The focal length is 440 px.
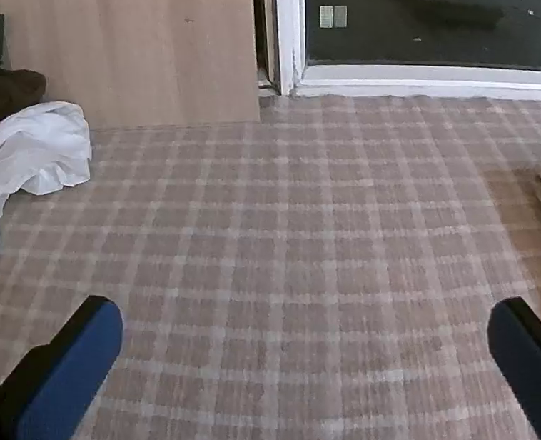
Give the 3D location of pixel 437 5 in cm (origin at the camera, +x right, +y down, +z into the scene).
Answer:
(24.5, -31.3, 55.9)

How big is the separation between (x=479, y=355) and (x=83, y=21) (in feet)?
1.89

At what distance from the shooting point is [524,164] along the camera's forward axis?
18.60 inches

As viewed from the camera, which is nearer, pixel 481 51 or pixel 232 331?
pixel 232 331

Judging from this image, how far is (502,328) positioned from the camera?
9.5 centimetres

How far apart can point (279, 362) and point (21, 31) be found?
1.766 ft

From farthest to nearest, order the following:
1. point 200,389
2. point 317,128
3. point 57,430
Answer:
point 317,128 > point 200,389 > point 57,430

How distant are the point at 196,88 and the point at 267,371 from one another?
0.37 metres

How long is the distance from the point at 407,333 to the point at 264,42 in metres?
0.44

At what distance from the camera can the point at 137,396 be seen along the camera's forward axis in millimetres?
313

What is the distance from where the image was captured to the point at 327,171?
1.607 ft

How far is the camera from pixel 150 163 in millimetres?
524

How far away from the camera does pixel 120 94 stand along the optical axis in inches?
21.94

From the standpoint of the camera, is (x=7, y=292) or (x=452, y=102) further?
(x=452, y=102)

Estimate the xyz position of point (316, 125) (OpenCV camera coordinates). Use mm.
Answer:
(59, -122, 559)

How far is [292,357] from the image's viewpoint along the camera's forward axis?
33.2 centimetres

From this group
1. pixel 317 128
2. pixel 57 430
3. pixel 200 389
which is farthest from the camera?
pixel 317 128

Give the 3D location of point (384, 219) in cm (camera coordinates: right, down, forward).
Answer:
(11.3, 0.1, 43.0)

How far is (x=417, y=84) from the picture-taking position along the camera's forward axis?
0.60 m

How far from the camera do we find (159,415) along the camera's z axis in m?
0.30

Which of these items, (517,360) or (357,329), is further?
(357,329)

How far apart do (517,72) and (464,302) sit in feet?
1.51

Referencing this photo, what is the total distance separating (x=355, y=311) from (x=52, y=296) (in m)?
0.28
